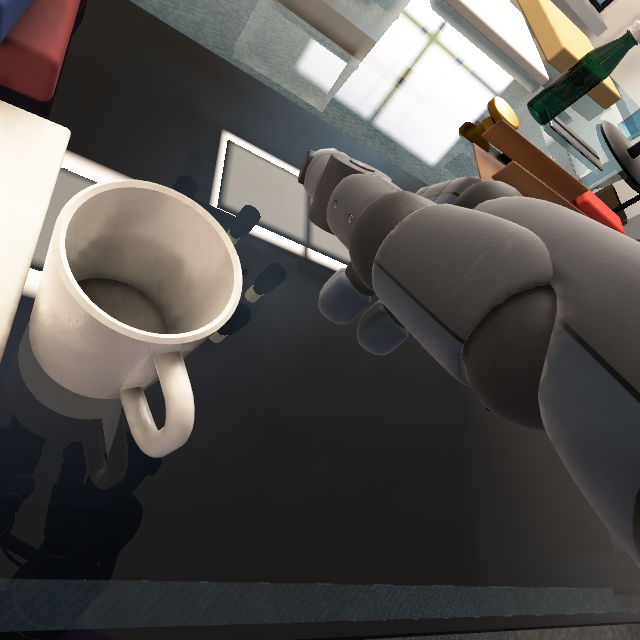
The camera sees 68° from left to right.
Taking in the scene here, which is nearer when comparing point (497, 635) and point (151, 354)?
point (151, 354)

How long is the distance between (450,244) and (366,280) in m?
0.024

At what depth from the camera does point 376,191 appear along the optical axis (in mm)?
105

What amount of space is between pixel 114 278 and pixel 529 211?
0.757 ft

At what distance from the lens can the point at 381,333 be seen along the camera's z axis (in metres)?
0.168

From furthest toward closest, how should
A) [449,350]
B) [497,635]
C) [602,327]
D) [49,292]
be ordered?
1. [497,635]
2. [49,292]
3. [449,350]
4. [602,327]

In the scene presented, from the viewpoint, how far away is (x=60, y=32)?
274 millimetres

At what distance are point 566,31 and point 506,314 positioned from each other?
1533 mm

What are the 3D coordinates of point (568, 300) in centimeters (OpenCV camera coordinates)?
(3.4, -0.3, 6.4)

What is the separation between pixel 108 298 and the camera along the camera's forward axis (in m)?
0.255

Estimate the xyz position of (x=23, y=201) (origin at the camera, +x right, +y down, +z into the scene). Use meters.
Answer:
(-0.157, -0.063, 0.248)

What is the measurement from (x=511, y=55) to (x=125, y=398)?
1061mm

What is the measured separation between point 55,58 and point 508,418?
310 millimetres

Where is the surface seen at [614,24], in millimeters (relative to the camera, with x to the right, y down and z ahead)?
(2313, -2320, 3688)

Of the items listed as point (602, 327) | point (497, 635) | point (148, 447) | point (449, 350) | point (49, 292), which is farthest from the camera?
point (497, 635)

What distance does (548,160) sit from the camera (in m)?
0.685

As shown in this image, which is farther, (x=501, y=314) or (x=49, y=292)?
(x=49, y=292)

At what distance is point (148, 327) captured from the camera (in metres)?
0.262

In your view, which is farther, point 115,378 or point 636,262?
point 115,378

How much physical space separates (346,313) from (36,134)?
225mm

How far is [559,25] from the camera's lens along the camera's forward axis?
1218 millimetres

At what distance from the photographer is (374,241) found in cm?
9.5

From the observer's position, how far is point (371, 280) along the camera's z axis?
0.326ft
